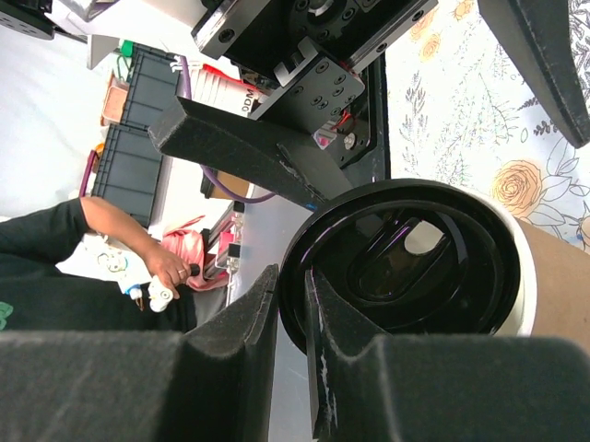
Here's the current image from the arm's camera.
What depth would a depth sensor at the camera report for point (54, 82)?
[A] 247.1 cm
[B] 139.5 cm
[A]
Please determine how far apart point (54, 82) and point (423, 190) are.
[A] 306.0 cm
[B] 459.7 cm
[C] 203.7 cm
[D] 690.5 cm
[A]
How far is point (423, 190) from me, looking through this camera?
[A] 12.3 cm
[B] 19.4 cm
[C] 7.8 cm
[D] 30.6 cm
[A]
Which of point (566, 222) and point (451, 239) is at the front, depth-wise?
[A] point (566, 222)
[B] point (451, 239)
[B]
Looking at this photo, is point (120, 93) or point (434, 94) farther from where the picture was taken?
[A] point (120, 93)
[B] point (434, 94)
[A]
